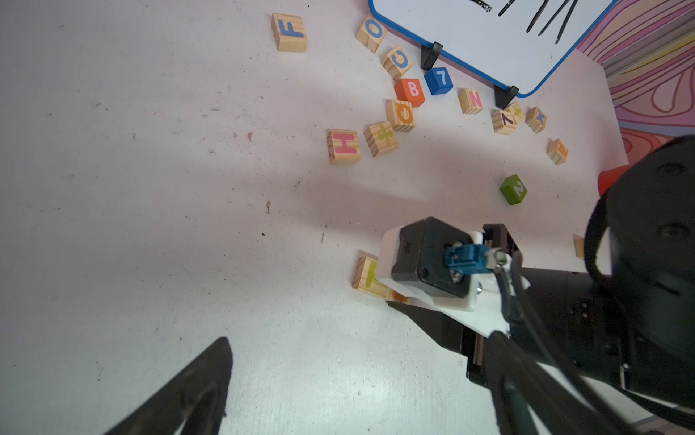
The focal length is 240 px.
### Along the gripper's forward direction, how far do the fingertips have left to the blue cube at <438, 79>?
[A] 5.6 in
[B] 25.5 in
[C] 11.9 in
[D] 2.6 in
[C]

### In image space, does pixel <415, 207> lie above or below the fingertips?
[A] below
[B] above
[B]

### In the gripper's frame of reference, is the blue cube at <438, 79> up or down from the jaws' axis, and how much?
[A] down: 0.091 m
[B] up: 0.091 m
[B]

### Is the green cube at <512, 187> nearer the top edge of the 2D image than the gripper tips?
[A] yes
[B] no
[A]

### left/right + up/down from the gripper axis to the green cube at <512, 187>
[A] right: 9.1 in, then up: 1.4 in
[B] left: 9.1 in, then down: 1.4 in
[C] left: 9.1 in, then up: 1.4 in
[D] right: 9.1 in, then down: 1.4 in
[D]

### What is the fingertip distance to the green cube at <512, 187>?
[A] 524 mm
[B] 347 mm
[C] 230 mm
[B]

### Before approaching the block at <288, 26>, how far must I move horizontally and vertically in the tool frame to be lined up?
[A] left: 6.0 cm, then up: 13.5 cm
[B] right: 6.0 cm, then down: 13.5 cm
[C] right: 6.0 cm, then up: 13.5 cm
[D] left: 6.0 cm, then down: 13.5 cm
[A]

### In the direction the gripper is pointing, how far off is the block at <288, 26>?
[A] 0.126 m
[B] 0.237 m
[B]

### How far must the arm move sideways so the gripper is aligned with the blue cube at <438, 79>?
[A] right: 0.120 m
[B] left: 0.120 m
[A]

